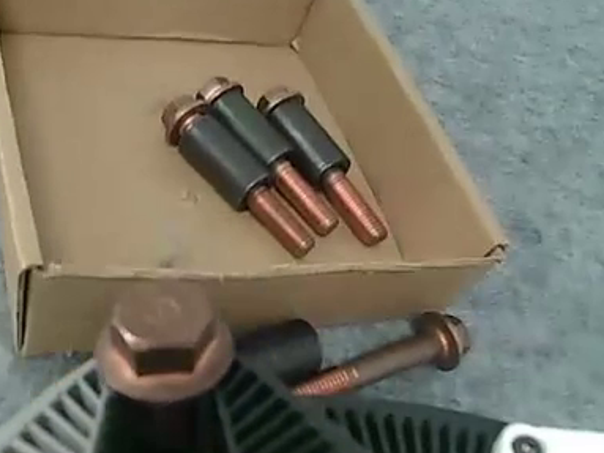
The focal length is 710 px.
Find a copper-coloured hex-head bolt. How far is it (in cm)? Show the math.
Position in the image: (320, 158)
Endpoints: (271, 90), (380, 241)
Size in the image = sqrt((380 - 271)^2 + (241 - 90)^2) = 186 px
Actual size: about 7.5 cm
Depth = focal length * actual size / size in the image = 710 * 7.5 / 186 = 28.6 cm
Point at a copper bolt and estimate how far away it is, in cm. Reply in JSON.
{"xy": [440, 343], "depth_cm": 23.9}
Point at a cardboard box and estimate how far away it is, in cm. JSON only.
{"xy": [93, 35], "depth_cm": 30.5}
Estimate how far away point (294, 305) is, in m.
0.221
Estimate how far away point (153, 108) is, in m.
0.288
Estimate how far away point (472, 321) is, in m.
0.263
